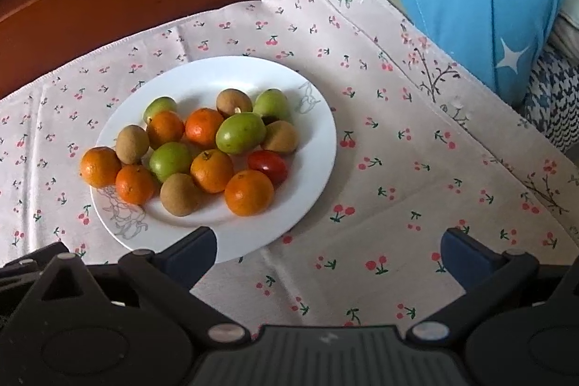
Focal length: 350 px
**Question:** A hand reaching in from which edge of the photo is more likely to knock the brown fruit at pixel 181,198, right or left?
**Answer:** Left.

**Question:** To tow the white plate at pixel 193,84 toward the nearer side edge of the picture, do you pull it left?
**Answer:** Yes.

